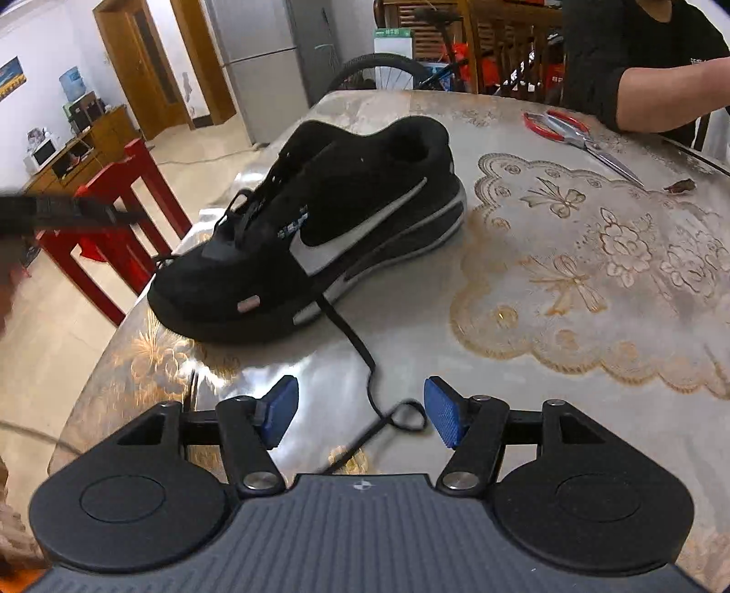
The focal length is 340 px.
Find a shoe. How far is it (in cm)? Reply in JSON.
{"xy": [346, 205], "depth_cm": 22.5}
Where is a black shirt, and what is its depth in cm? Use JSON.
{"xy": [594, 50], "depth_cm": 36.9}
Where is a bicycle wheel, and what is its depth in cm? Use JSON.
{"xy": [371, 65], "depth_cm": 123.0}
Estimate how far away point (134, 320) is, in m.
0.300
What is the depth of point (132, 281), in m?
0.684
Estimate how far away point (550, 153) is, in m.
0.376
